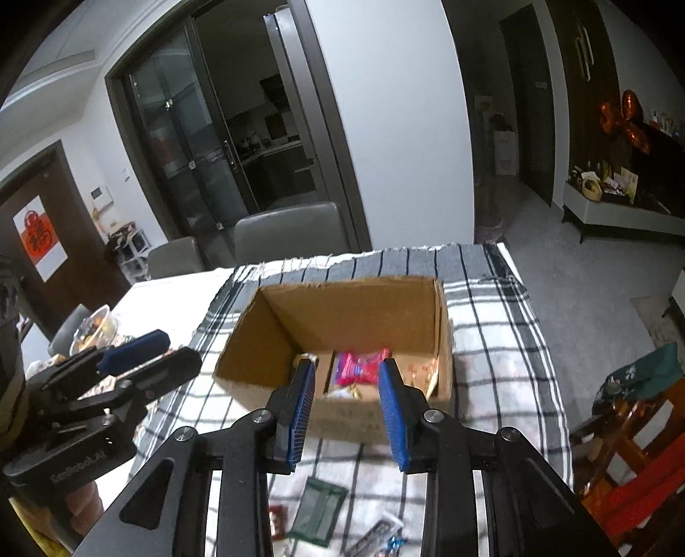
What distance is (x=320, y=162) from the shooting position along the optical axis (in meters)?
1.425

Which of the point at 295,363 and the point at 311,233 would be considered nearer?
the point at 295,363

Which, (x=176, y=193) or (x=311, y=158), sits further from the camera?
(x=176, y=193)

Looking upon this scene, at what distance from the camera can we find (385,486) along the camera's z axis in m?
0.250

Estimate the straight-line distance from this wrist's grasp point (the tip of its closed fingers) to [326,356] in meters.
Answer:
0.281

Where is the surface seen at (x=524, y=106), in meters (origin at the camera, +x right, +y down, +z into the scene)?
(1.942, -2.068, 1.820)

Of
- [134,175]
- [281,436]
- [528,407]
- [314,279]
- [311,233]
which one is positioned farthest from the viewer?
[134,175]

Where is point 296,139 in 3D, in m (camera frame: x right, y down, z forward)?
(-0.670, -2.070, 3.020)

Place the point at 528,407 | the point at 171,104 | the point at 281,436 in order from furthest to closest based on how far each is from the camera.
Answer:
the point at 171,104 → the point at 528,407 → the point at 281,436

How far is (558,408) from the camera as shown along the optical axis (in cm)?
24.2

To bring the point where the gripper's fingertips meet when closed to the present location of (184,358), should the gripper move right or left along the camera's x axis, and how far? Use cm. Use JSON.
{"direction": "left", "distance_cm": 8.7}

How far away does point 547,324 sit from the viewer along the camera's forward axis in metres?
1.097

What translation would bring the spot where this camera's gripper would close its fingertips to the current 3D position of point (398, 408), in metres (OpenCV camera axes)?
(0.017, 0.003, -0.044)

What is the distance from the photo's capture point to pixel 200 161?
1382 millimetres

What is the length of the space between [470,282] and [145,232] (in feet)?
7.749

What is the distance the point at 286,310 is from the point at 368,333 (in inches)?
4.62

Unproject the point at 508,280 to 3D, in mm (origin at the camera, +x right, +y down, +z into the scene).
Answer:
(313, -28, 441)

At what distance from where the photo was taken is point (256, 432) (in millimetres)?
69

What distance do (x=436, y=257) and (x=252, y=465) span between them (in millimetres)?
560

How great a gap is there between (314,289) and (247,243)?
0.525 m

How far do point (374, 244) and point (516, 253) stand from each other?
1.034 metres

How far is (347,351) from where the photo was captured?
396 mm

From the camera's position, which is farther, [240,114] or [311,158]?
[240,114]

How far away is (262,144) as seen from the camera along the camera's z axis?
3.236 meters

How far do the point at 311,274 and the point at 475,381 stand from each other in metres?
0.427

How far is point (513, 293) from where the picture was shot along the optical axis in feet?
1.368

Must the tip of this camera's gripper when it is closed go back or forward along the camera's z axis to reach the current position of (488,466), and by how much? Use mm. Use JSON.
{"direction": "back", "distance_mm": 70}
